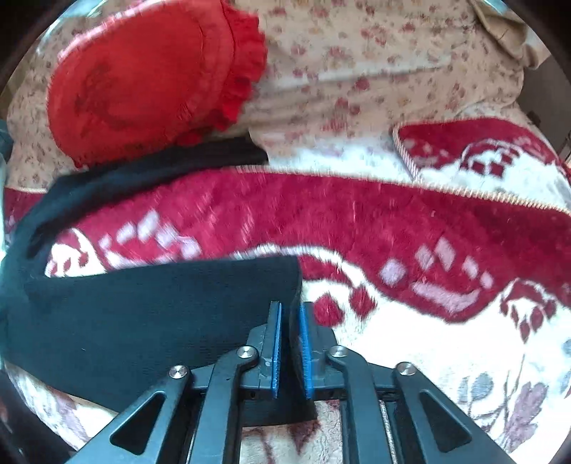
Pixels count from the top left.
What distance is pixel (259, 89) from the camera at, in cm? Digits only.
26.8
Let me check the distance from pixel (321, 81) to pixel (143, 140). Measure in cm. Digits only.
28.6
Could you estimate how far pixel (395, 375) is from the camera, in cm? Digits only.
6.2
Estimate the camera's range to pixel (143, 140). Measure in cm. Digits only.
24.2
Roughly how far is pixel (368, 197) from pixel (102, 245) in the actual scene, in cm? Digits only.
26.3
If I'm looking through this camera, how far away is pixel (321, 81), in cm? Digits only.
26.5
Camera distance of pixel (102, 245), in cm? Digits only.
16.3
